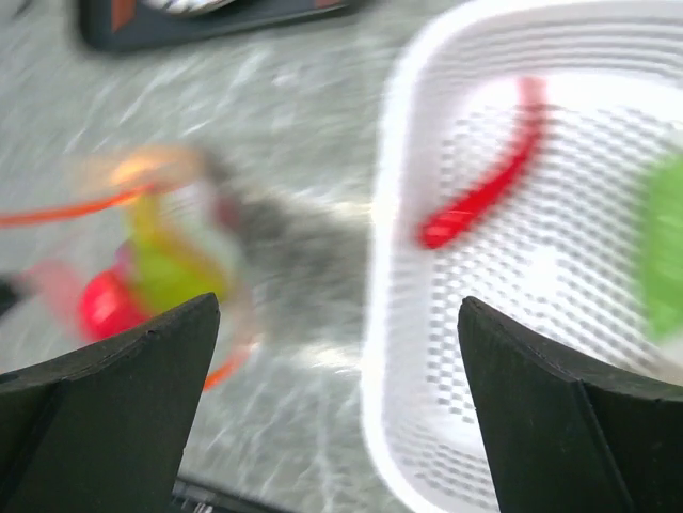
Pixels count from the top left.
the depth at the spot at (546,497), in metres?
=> 0.082
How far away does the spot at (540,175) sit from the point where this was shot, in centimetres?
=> 34.0
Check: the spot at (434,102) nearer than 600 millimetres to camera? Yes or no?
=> Yes
